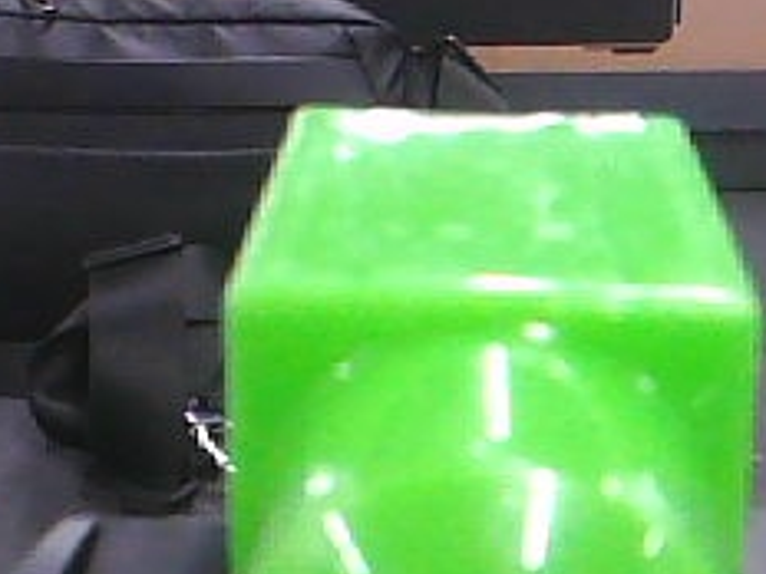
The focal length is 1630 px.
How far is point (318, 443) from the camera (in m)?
0.084
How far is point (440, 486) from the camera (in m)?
0.079
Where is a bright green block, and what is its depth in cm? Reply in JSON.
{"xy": [496, 311], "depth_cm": 8.7}
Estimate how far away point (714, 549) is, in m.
0.084
